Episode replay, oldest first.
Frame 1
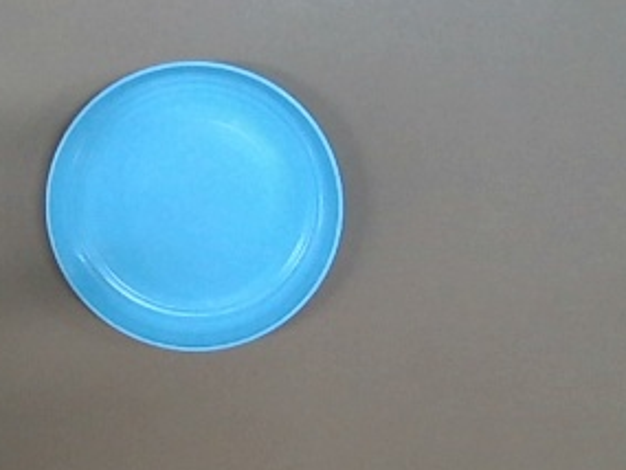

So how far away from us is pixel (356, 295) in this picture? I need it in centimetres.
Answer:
60.9
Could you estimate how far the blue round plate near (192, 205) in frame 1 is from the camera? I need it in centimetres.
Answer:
57.8
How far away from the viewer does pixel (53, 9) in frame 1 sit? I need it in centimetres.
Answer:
53.6
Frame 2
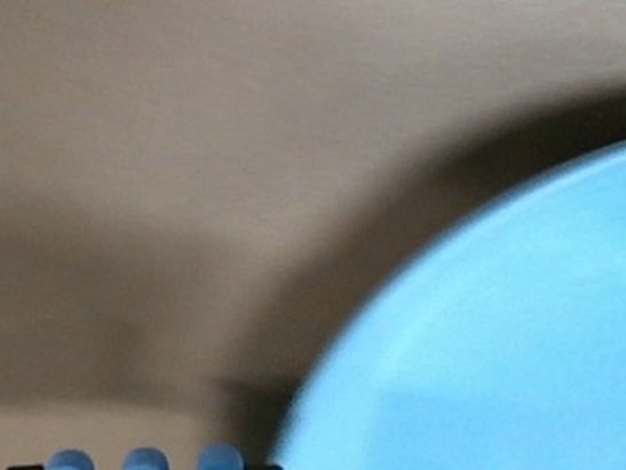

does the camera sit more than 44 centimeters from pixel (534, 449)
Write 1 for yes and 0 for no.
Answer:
0
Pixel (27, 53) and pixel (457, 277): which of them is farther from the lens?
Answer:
pixel (457, 277)
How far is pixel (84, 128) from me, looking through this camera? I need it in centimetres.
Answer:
16.8
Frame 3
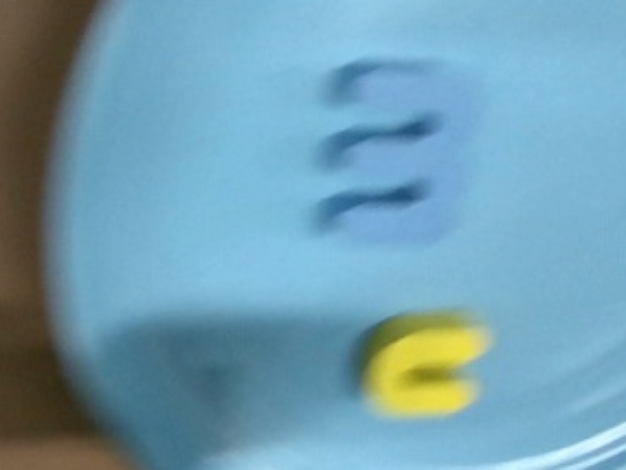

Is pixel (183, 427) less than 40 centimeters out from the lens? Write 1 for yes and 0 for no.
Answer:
1
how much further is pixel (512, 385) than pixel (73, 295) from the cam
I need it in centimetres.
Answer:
5.7
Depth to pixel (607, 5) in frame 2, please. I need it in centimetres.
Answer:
17.4
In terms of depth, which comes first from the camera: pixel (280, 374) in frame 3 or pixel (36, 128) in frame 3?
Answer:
pixel (36, 128) in frame 3
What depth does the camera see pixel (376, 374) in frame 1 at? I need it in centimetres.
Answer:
62.7
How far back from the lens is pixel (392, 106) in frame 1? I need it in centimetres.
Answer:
57.6
